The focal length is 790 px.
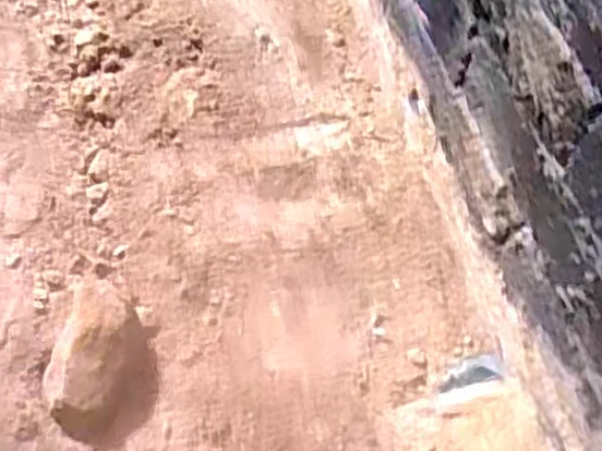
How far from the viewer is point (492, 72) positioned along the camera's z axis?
558 mm

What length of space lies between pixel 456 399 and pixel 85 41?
46.9 cm

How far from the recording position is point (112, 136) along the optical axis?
0.725 meters

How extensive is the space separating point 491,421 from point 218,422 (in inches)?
7.99

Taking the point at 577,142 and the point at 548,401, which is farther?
the point at 548,401

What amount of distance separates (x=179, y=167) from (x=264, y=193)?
82 mm

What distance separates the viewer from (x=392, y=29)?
0.729m

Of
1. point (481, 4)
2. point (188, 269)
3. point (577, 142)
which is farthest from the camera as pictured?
point (188, 269)

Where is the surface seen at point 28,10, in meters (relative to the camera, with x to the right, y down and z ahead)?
(-0.273, -0.216, 0.763)

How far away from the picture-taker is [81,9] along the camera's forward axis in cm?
76.2

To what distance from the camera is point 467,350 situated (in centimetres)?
67.1

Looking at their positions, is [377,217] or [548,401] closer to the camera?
[548,401]

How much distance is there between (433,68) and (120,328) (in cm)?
32.9

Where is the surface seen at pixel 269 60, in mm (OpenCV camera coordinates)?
(-32, -164, 780)

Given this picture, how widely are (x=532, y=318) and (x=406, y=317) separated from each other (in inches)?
4.73

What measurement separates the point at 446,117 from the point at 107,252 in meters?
0.313

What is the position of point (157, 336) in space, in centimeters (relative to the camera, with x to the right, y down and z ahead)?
(-12.0, 9.1, 65.4)

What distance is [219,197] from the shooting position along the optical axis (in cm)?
70.1

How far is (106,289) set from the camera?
632 mm

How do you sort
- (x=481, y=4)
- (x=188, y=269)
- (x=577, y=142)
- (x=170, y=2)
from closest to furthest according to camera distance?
(x=577, y=142)
(x=481, y=4)
(x=188, y=269)
(x=170, y=2)

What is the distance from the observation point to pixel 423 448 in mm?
571

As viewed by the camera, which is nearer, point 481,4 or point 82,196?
point 481,4

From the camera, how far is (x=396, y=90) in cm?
74.1
